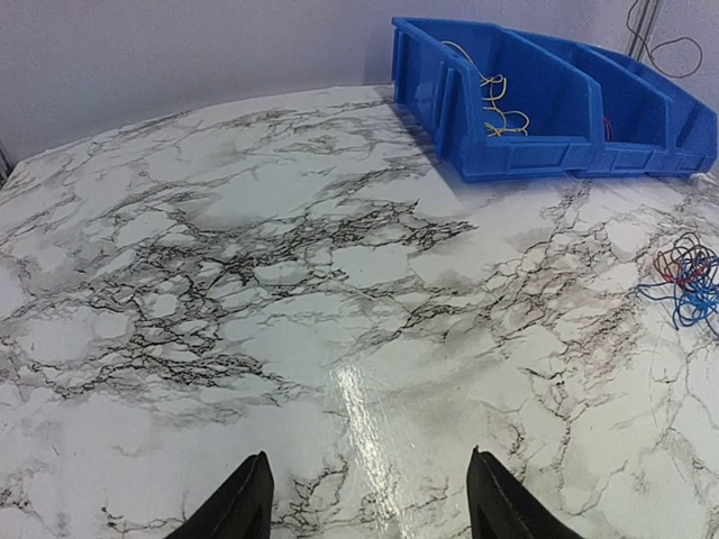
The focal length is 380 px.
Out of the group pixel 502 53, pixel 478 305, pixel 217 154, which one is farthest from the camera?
pixel 502 53

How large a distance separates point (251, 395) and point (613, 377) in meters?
0.242

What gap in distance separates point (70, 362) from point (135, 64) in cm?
41.3

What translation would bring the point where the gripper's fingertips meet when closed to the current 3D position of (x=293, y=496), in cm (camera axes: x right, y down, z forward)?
(-3.9, 6.2, 8.0)

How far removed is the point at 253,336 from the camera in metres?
0.235

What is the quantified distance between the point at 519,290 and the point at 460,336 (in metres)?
0.067

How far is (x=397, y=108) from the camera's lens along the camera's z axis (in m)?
0.457

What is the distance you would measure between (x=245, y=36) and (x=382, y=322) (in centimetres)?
43.5

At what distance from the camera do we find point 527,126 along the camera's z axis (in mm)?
408

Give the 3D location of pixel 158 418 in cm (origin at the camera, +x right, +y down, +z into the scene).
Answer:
(-12.5, 8.5, 19.3)

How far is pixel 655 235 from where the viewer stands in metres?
0.327

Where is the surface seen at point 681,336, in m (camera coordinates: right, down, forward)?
(0.268, 0.051, 0.244)

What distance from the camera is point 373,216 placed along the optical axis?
314 mm

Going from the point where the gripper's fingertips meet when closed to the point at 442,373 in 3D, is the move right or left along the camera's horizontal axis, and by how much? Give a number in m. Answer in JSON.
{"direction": "right", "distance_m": 0.045}

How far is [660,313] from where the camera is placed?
259 millimetres

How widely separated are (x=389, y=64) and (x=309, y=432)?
0.526 metres

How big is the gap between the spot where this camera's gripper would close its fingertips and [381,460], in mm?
106

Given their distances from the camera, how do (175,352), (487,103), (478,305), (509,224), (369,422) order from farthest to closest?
(487,103), (509,224), (478,305), (175,352), (369,422)

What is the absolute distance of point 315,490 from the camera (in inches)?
6.94

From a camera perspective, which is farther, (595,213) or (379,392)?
(595,213)

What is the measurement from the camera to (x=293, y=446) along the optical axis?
0.628 feet

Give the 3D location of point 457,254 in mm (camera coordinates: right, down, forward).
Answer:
(71, -18, 290)

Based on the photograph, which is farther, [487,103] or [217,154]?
[487,103]

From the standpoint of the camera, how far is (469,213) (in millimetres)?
323

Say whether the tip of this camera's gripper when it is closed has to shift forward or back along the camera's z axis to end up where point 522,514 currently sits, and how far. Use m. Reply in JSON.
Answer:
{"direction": "back", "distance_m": 0.033}

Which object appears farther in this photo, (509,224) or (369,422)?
(509,224)

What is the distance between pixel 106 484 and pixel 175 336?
109 mm
